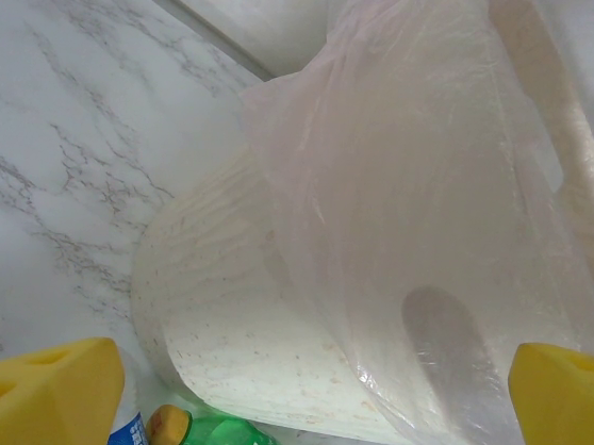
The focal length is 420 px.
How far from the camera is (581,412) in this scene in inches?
2.71

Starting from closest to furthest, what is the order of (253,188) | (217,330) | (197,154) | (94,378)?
(94,378), (253,188), (217,330), (197,154)

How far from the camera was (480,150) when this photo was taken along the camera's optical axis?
0.126 metres

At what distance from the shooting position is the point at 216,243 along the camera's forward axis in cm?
24.1

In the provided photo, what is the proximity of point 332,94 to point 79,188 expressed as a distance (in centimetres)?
24.7

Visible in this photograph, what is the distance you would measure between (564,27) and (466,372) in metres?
0.483

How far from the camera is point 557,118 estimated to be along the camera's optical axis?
1.006 ft

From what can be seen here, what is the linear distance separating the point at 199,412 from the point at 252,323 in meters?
0.148

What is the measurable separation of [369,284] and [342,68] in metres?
0.087

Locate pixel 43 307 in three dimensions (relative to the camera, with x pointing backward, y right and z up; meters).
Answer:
(-0.289, -0.174, -0.058)

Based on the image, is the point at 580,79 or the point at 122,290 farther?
the point at 580,79

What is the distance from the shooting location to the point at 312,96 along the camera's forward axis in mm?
169

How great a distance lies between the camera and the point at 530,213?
11.6 cm

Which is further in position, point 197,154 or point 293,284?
point 197,154

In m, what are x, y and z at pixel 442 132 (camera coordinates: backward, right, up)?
(-0.135, 0.047, 0.029)

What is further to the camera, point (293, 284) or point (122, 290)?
point (122, 290)

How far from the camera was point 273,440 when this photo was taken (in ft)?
1.069

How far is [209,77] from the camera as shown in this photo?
18.04 inches

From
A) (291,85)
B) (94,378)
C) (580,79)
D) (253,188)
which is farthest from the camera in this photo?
(580,79)

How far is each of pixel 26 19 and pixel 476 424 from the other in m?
0.410

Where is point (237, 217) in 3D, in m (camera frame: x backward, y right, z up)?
(-0.228, -0.032, 0.003)

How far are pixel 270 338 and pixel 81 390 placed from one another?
0.136 m

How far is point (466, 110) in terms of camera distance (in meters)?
0.131
